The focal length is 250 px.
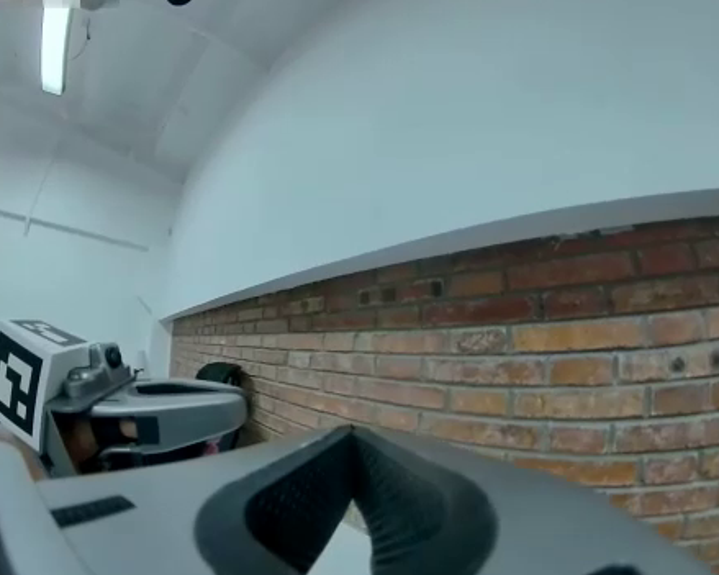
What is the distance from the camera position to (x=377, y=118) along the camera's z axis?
0.539 m

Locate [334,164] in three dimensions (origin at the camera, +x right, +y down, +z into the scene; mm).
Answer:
(-62, -310, 597)

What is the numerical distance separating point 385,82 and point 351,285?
0.551m

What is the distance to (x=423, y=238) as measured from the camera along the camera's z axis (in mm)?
405

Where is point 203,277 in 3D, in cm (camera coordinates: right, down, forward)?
(-75.1, -5.8, 109.6)

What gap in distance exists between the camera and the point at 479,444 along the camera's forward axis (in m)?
0.381

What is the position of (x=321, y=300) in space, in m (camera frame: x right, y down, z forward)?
(-0.112, 0.038, 0.727)

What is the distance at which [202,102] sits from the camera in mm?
1595

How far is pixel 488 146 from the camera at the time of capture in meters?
0.356

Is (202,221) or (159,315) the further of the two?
(159,315)

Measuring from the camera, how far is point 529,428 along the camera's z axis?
336 mm

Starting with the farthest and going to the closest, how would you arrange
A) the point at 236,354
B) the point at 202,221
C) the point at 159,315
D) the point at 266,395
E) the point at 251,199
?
the point at 159,315
the point at 202,221
the point at 236,354
the point at 251,199
the point at 266,395

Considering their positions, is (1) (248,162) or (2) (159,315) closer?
(1) (248,162)

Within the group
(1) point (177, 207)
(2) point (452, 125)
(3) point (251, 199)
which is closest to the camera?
(2) point (452, 125)

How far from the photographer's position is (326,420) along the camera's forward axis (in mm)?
620

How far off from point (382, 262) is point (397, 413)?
1.099 ft

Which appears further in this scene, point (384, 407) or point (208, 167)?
point (208, 167)

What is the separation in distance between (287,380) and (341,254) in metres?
0.487

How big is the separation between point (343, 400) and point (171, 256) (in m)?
2.151

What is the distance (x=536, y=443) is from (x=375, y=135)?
70.1cm

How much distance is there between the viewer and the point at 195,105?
1.611m

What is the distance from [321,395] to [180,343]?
5.500ft

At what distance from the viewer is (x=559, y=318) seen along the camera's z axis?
352mm
